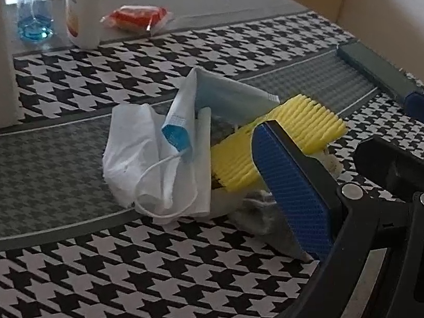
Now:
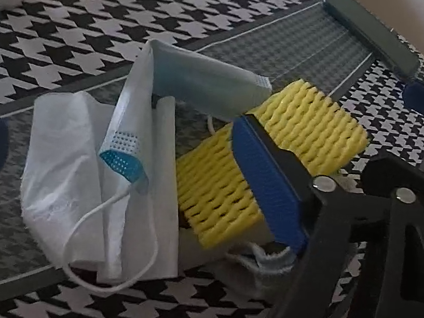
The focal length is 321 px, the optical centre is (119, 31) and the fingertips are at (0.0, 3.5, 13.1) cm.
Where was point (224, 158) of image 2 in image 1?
[243, 141]
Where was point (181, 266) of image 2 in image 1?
[213, 209]
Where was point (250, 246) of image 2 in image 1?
[258, 192]
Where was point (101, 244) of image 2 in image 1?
[159, 187]
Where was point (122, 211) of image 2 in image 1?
[174, 166]
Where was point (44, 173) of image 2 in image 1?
[121, 150]
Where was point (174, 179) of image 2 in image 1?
[208, 158]
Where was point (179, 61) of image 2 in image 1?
[215, 83]
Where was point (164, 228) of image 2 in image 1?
[202, 184]
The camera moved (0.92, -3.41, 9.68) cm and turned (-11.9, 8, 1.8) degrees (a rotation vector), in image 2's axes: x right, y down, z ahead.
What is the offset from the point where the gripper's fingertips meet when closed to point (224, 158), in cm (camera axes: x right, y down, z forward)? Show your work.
In image 1: (243, 141)
Lens distortion: significant, but it mostly cancels in the depth
Without the rotation = (243, 141) rotated by (11.9, -8, -1.8) degrees = (192, 65)
Disparity in y = 65 - 158 = -93 px
Pixels from centre = 65 - 31 = 34 px
Depth = (focal length * move down - pixels from centre * move ahead) / disparity = (321 * (-3.41) - 34 * 9.68) / (-93) = (-1094.61 - 329.12) / (-93) = -1423.73 / (-93) = 15.3 cm
Right of the camera ~ 5.5 cm
Down from the camera ~ 6.7 cm
From the fingertips = (right, down, depth) - fingertips = (5.5, 6.7, 15.3) - (0.0, 3.5, 13.1) = (5.5, 3.2, 2.2) cm
If I closed now, would that point be between the fingertips? no
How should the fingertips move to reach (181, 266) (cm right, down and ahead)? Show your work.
In image 1: (213, 209)
Lens distortion: too large to triangulate
Depth by eye ~ 12.7 cm
Right of the camera ~ 3.1 cm
Down from the camera ~ 11.9 cm
From the fingertips = (right, down, depth) - fingertips = (3.1, 11.9, 12.7) - (0.0, 3.5, 13.1) = (3.1, 8.4, -0.4) cm
If I closed now, would that point be between the fingertips? no
